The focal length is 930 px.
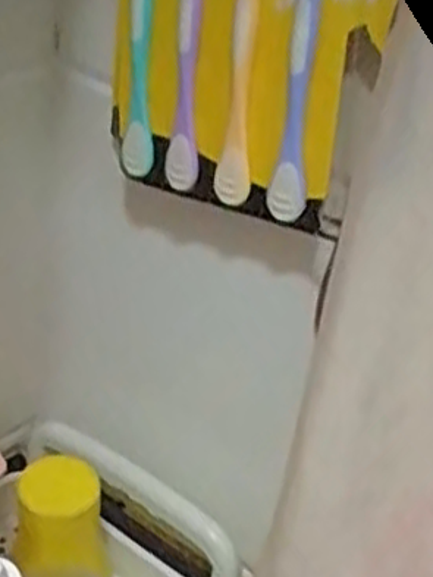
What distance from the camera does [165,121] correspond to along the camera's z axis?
53.1 cm

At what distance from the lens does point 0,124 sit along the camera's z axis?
2.021ft

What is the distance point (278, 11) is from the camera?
1.527 feet

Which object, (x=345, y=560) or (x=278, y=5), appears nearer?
(x=278, y=5)

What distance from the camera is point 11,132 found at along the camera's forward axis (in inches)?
24.66

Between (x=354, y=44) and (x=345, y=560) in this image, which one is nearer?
(x=354, y=44)

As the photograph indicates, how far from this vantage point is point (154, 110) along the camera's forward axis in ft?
1.741

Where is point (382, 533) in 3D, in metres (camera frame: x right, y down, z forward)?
(0.088, 0.131, 0.501)

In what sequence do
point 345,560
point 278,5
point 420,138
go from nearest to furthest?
point 420,138 < point 278,5 < point 345,560

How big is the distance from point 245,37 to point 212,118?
0.154ft

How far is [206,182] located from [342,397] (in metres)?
0.141

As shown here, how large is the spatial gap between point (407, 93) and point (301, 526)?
25.3cm

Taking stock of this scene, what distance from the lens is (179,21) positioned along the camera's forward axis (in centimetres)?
49.7

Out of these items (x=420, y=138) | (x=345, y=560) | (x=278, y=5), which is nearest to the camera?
(x=420, y=138)

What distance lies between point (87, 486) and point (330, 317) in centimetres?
21.9

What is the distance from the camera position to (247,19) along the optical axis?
47.6 centimetres

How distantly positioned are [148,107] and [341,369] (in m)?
0.184

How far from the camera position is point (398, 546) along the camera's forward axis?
1.630 ft

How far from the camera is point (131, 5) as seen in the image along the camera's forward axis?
52.0 centimetres

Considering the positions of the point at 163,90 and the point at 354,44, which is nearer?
the point at 354,44

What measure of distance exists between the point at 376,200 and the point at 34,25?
26.1cm

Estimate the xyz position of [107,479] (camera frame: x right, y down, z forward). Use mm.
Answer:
(-76, 134, 644)

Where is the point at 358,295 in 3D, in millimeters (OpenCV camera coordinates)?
(68, 4, 455)
